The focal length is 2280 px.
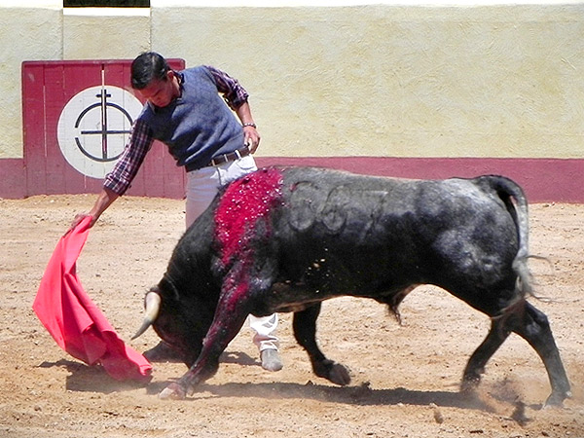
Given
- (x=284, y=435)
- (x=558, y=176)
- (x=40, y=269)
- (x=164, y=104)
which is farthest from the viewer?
(x=558, y=176)

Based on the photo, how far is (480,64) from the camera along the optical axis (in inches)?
920

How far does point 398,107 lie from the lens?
23609 millimetres

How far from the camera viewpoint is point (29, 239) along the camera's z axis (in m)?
19.5

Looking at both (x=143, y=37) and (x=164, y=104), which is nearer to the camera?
(x=164, y=104)

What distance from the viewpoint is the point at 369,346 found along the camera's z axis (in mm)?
13602

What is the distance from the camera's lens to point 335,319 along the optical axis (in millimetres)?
14820

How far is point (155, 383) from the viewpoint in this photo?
12.2 meters

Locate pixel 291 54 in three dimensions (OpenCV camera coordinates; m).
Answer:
(-0.01, -1.71, 23.61)

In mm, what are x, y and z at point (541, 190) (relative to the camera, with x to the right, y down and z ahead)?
(2560, -294, 23422)

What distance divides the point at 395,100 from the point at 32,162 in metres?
3.92

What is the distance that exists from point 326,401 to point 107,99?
13066 millimetres

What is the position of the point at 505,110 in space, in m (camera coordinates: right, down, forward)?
(2.19, -1.11, 23.42)

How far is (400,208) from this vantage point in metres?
10.5

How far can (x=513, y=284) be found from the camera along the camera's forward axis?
10.3 meters

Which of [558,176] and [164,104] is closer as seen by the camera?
[164,104]

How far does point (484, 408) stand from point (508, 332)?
0.39 metres

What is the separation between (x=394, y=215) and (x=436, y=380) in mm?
1924

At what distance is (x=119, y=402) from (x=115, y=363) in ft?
2.94

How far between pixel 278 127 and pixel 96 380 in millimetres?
11848

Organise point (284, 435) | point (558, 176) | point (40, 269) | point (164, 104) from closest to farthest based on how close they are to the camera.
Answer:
1. point (284, 435)
2. point (164, 104)
3. point (40, 269)
4. point (558, 176)

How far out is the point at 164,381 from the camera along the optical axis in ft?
40.2
